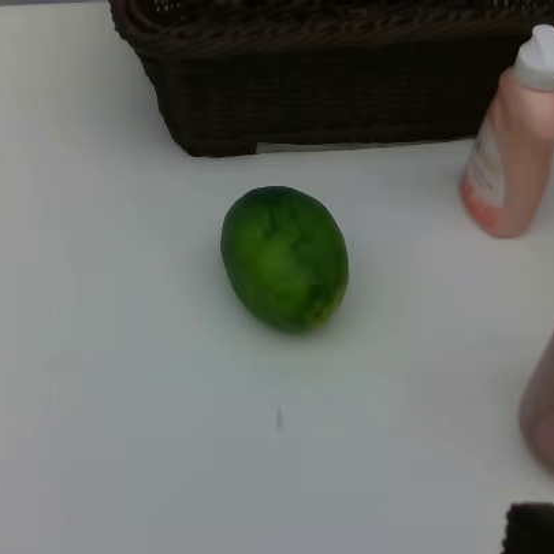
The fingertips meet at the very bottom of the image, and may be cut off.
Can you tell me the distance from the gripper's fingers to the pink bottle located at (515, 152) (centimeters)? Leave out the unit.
37.8
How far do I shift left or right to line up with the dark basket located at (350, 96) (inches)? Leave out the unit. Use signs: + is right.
+3.0
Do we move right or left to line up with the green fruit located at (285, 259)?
right
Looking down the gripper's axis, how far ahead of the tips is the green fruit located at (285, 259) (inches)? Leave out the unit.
11.8
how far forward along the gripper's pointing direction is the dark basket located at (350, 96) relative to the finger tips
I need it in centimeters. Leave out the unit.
40.9
